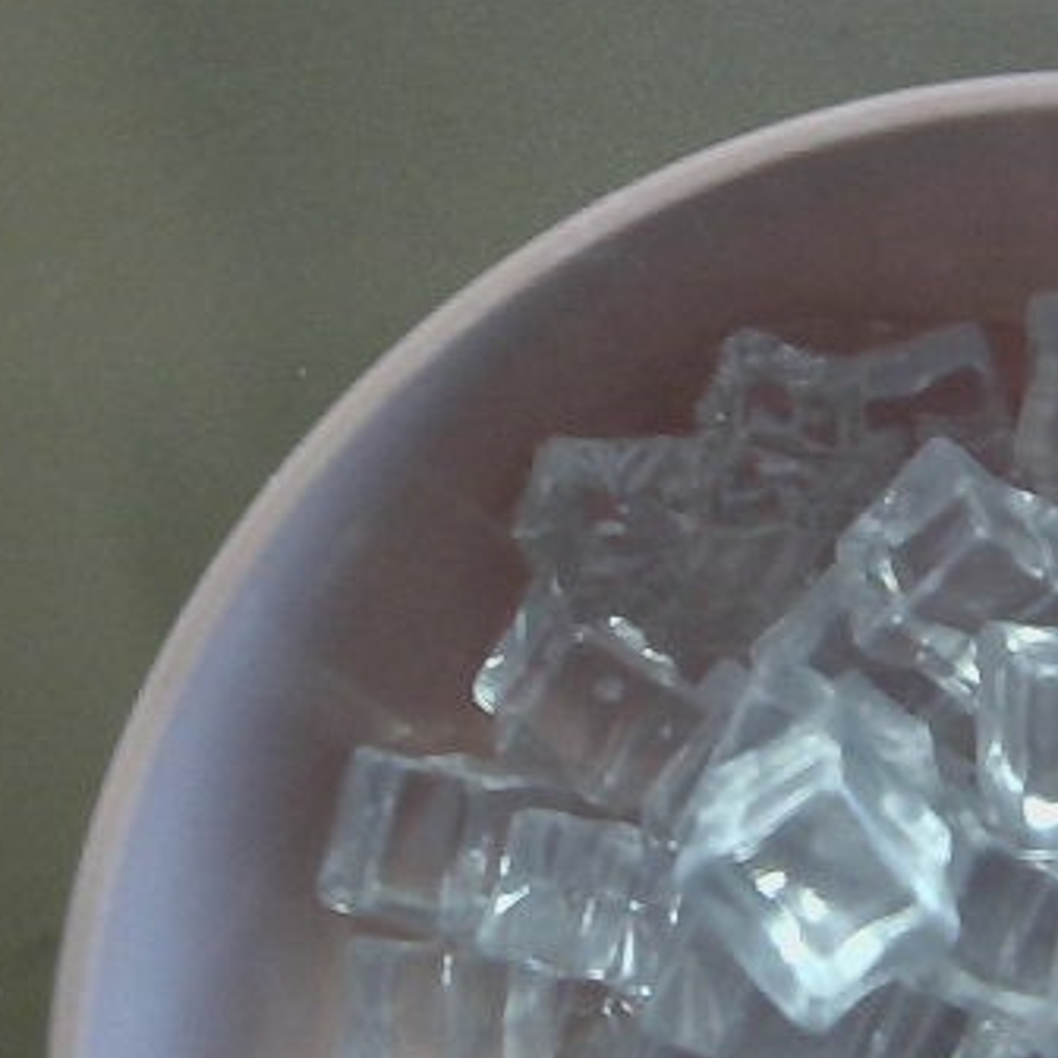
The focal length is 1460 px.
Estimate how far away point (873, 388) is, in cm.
18.7
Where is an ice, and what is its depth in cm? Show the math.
Position in the image: (445, 1040)
Edges: (343, 1023), (552, 1054)
Apparent size = sqrt((552 - 343)^2 + (1054 - 1023)^2) = 211 px
Actual size: about 2.7 cm
Distance from the camera = focal length * actual size / apparent size = 1460 * 2.7 / 211 = 18.7 cm
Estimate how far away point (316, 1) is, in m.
0.24
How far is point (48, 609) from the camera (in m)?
0.24
